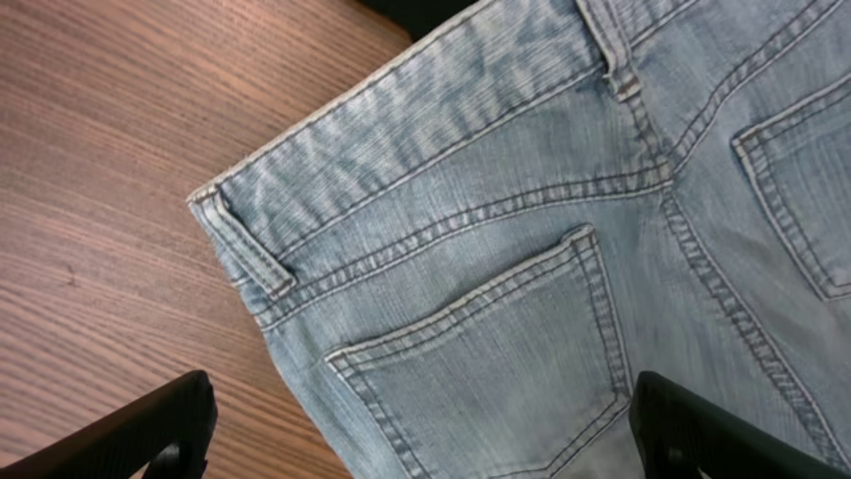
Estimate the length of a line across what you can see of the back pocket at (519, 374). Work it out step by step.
True size ≈ 12.9 cm
Opposite edges: (388, 441), (617, 326)
Size in pixels = √((617 − 388)² + (441 − 326)²) = 256 px
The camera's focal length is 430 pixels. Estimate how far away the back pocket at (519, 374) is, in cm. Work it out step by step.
Distance from the camera = focal length × true size ÷ size in pixels = 430 × 12.9 ÷ 256 = 21.7 cm
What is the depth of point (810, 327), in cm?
21.5
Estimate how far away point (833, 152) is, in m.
0.19
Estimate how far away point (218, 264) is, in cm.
19.1
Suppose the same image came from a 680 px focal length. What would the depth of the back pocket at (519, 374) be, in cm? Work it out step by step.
Distance from the camera = focal length × true size ÷ size in pixels = 680 × 12.9 ÷ 256 = 34.3 cm
